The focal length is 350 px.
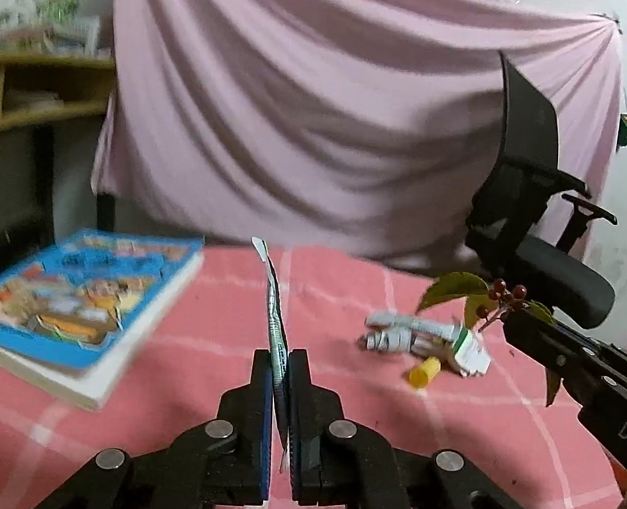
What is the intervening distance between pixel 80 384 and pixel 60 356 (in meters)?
0.018

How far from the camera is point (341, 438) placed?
71 millimetres

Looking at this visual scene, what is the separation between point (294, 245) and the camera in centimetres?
107.6

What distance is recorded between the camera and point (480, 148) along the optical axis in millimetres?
1004

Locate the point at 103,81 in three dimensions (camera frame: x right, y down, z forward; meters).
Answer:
(-0.574, -0.502, 0.768)

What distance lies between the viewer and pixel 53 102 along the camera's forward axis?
2.062ft

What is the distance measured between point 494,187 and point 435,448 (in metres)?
0.755

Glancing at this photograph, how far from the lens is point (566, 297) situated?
602 millimetres

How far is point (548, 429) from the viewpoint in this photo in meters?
0.211

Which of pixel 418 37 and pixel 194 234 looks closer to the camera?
pixel 418 37

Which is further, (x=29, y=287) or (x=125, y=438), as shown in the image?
(x=29, y=287)

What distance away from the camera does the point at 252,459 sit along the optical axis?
6.6cm

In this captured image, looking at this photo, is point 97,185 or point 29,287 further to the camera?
point 97,185

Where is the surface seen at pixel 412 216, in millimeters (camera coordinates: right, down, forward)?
(319, -122, 1088)

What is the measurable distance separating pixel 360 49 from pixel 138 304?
967 millimetres

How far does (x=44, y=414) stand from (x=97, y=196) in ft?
3.589

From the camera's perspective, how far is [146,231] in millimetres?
1102
